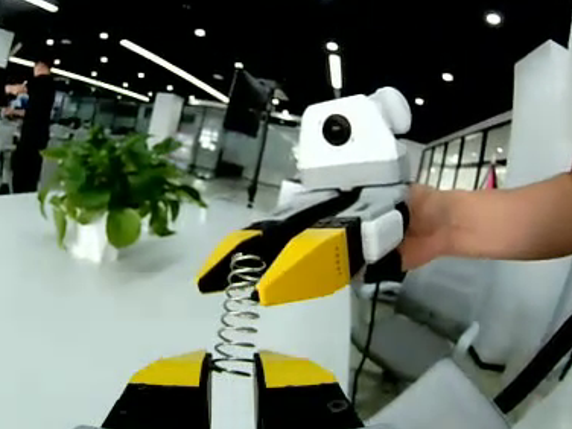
lens-to-spot at x=245, y=250 distance ... 17 centimetres
camera-to-spot at x=44, y=221 distance ... 73 centimetres
the spot at x=218, y=79 camera depth ... 566 centimetres
the spot at x=44, y=221 distance from the spot at x=422, y=279 ... 174 centimetres
greater camera distance (the spot at x=454, y=227, the spot at x=378, y=218) ... the spot at x=454, y=227
the spot at x=420, y=210 or the spot at x=422, y=279 farther away ... the spot at x=422, y=279
real distance the spot at x=378, y=218 to the spot at x=454, y=227 ... 14 centimetres
distance the spot at x=420, y=210 to the spot at x=218, y=79 ... 613 centimetres
